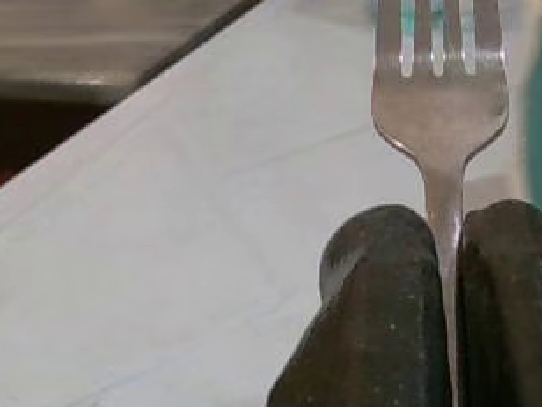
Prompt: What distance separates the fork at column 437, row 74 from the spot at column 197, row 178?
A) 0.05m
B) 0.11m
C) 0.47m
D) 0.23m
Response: D

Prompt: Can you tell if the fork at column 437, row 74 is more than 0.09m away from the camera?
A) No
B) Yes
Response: B

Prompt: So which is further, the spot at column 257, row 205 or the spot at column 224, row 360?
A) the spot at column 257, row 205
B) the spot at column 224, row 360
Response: A

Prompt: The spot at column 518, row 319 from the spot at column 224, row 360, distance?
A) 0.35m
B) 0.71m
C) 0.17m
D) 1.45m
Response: C

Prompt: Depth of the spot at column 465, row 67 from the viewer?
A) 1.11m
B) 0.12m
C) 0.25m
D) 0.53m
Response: B

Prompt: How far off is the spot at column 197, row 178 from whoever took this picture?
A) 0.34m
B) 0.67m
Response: A

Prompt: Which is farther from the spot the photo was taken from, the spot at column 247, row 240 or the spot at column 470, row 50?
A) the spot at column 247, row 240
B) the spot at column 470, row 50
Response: A

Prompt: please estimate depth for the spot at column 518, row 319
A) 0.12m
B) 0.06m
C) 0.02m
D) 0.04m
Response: B

